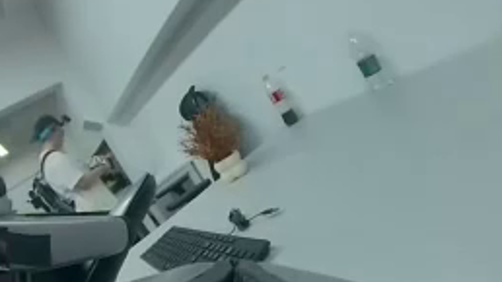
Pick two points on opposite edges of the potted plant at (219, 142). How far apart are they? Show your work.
Actual size ~ 15.8 cm
Endpoints: (203, 159), (237, 124)
Apparent size = sqrt((237 - 203)**2 + (159 - 124)**2) = 49 px
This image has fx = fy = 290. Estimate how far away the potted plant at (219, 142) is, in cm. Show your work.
Depth = focal length * actual size / apparent size = 290 * 15.8 / 49 = 93.5 cm
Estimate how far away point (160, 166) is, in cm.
287.2
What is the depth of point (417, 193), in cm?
34.9
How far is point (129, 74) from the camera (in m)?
1.950
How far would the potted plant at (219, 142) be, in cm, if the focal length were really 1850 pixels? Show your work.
Depth = focal length * actual size / apparent size = 1850 * 15.8 / 49 = 596.5 cm
